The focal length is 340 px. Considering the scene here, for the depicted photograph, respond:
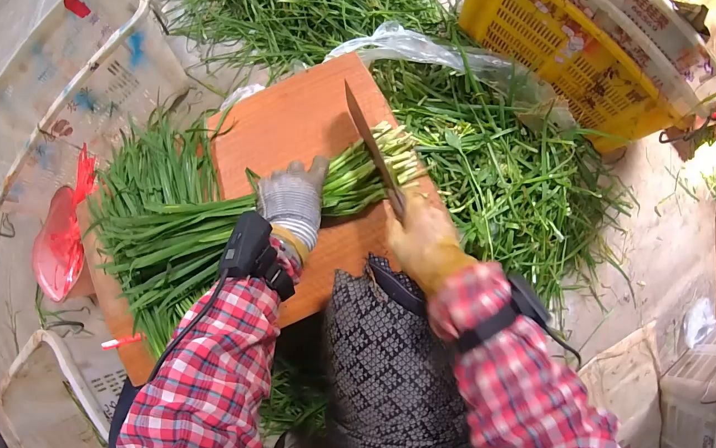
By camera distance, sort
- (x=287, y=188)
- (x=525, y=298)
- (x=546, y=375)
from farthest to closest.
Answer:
1. (x=287, y=188)
2. (x=525, y=298)
3. (x=546, y=375)

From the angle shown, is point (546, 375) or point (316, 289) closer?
point (546, 375)

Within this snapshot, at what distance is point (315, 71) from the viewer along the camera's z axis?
1.666 feet

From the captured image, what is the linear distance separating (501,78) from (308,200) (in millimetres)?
497

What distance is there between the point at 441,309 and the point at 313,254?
234 mm

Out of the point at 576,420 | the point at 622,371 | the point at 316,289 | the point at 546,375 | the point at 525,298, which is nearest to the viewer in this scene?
the point at 576,420

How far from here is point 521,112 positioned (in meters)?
0.597

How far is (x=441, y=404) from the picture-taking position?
333mm

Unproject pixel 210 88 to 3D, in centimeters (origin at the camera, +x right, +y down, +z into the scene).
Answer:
(-40.9, -36.6, 82.2)

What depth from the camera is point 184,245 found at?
39.6 cm

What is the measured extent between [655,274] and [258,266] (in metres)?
1.132

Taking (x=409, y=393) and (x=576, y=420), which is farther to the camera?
(x=409, y=393)

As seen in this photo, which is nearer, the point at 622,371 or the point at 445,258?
the point at 445,258

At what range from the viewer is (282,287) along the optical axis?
354 millimetres

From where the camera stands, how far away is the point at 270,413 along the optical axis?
0.687 meters

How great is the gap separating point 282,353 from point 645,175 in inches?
45.78

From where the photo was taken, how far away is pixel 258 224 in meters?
0.327

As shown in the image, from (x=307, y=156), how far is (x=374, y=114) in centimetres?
12.2

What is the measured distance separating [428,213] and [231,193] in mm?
297

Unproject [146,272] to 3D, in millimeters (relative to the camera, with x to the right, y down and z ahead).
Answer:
(-304, 72, 417)

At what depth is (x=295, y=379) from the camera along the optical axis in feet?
2.135

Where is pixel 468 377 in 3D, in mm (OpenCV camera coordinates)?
(99, 141, 278)

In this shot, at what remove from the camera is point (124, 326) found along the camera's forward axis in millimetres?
450
